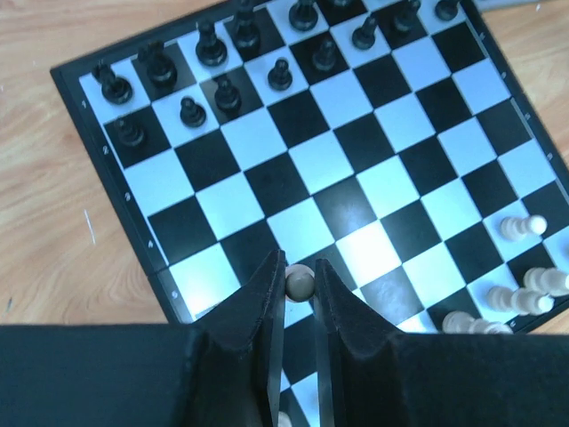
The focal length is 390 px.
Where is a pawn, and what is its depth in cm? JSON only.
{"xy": [516, 229], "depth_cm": 24.2}
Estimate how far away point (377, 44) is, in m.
0.258
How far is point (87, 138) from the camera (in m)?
0.230
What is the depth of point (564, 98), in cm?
28.8
